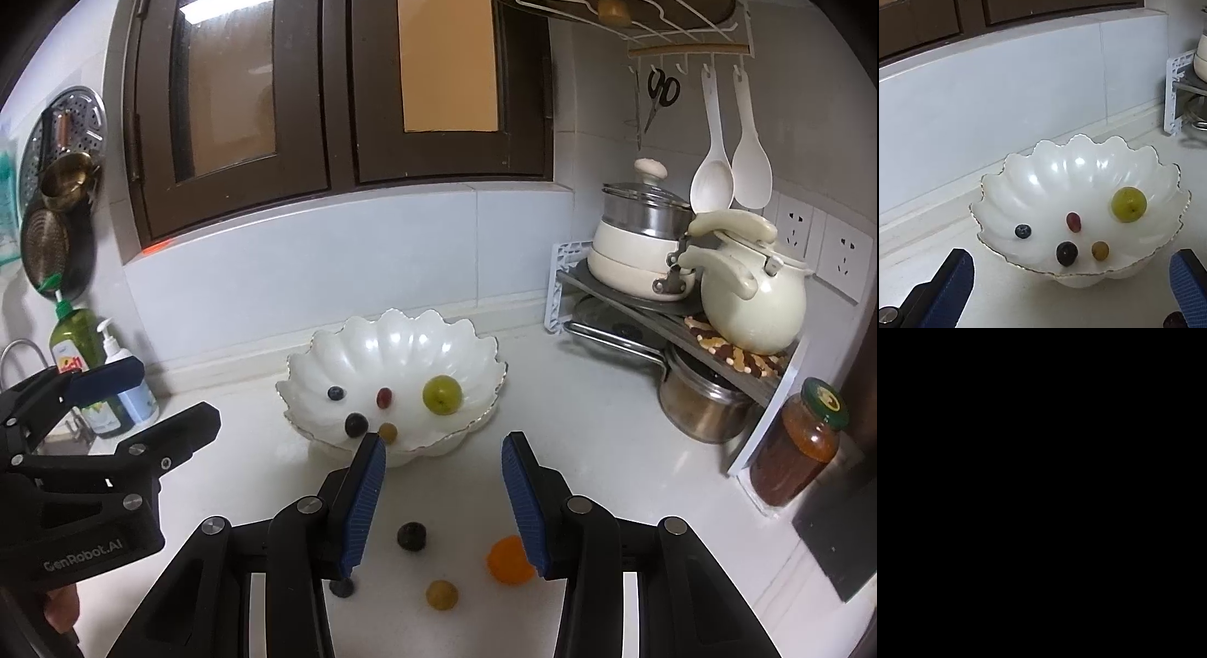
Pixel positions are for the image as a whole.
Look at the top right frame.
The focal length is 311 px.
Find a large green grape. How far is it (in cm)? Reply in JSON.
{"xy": [1129, 204], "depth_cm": 40.5}
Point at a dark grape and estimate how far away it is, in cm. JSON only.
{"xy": [1066, 253], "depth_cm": 36.4}
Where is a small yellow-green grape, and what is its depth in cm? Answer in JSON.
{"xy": [1100, 250], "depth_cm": 36.8}
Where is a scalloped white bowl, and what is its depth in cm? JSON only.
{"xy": [1035, 181], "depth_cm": 49.0}
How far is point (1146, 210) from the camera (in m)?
0.42
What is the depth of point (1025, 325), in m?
0.31
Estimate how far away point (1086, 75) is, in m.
0.52
